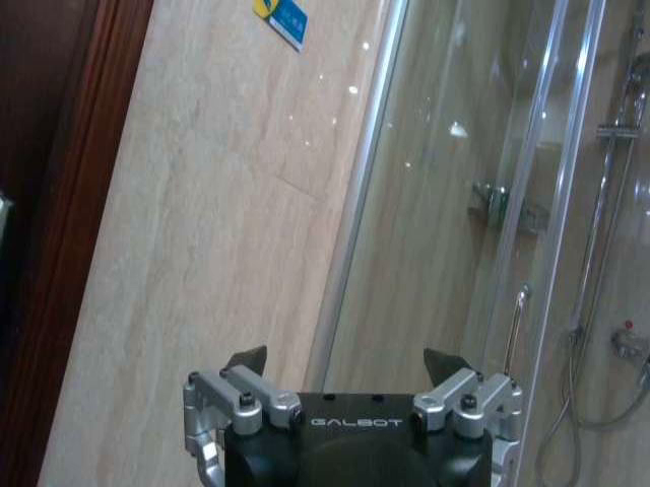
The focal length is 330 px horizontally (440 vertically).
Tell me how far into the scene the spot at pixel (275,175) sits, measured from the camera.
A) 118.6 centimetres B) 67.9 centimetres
B
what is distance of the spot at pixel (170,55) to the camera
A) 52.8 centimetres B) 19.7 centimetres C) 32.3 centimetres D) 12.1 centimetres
A
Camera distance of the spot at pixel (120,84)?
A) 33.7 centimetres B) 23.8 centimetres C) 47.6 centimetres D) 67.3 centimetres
C
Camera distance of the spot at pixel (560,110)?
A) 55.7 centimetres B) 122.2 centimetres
A
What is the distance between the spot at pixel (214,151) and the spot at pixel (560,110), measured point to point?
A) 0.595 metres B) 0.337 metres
A
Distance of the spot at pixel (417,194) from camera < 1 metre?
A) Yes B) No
A
